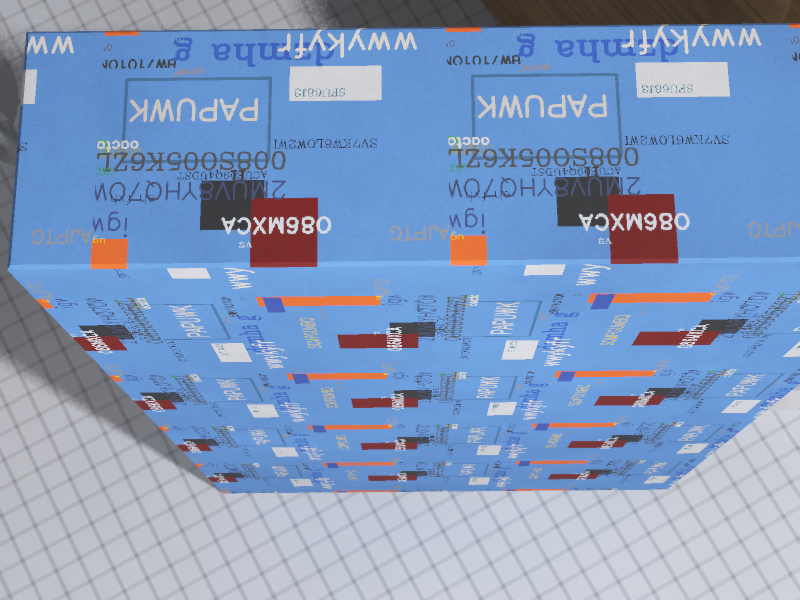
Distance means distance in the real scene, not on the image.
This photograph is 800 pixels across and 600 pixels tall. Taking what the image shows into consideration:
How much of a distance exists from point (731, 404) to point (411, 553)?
198mm

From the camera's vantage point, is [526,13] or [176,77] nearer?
[176,77]

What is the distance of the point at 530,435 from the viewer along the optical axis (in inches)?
17.10

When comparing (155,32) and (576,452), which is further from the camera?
(576,452)

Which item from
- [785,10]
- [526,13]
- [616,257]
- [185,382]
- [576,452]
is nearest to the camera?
[616,257]

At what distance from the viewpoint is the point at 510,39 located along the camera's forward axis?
27.3 cm

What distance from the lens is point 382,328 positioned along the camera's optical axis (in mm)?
305

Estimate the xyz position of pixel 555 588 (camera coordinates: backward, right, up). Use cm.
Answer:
(-54.4, 6.4, -11.8)

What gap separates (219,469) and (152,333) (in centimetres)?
19.6

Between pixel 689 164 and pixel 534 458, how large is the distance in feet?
0.750

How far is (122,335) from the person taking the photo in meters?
0.309

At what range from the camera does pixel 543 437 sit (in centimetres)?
43.8

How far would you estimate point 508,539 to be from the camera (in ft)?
1.803

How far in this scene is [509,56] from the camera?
272mm

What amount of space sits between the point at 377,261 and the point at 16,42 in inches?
16.22

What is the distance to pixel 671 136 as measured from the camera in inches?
10.50

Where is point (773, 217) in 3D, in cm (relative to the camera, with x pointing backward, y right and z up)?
(-26.2, 7.3, 1.6)

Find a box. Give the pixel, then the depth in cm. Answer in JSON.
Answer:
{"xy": [422, 245], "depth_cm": 26.1}
